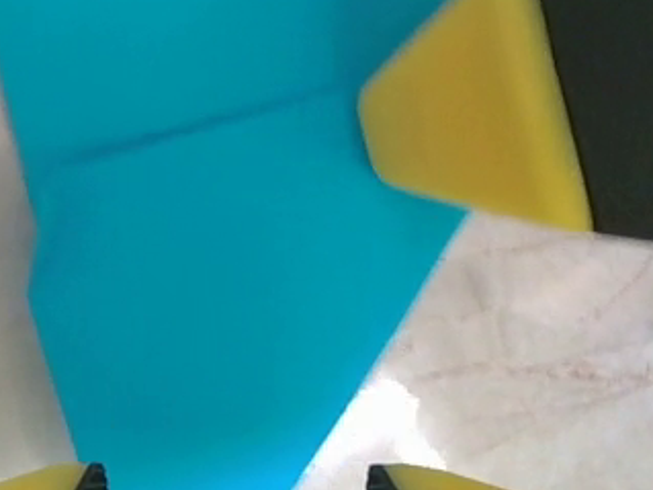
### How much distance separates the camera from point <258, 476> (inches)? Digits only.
6

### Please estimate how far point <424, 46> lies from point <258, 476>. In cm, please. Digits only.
8

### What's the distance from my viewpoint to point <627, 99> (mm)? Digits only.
93

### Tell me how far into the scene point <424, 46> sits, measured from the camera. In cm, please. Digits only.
11

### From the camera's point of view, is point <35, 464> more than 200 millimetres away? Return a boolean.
false

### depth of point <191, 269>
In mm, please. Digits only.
143

